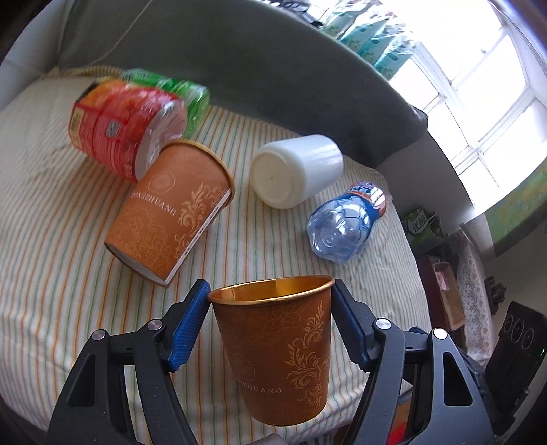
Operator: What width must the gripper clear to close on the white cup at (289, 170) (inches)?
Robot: 2.5 inches.
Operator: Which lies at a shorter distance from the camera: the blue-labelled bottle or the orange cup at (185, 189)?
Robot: The orange cup.
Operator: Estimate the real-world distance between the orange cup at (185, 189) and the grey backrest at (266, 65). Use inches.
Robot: 12.0 inches.
